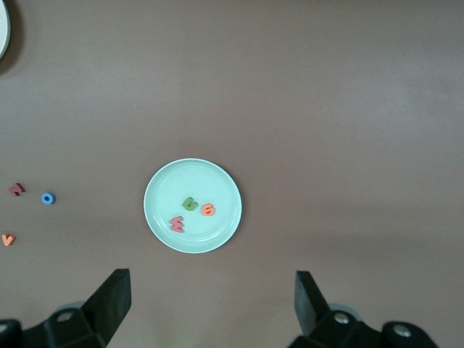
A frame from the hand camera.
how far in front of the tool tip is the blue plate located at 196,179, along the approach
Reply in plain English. Approximately 41.7cm.
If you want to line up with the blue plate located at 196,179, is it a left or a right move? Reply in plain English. From what I can see, left.
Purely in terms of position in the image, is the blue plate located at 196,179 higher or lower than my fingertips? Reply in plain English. The blue plate located at 196,179 is higher in the image.
